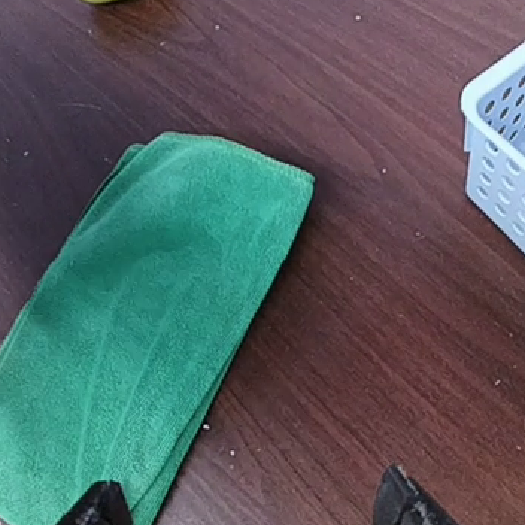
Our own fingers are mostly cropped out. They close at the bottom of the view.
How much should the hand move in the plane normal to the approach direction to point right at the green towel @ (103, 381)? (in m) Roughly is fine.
0.08 m left and 0.10 m down.
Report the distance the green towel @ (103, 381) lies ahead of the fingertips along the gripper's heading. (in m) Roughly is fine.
0.16 m forward.
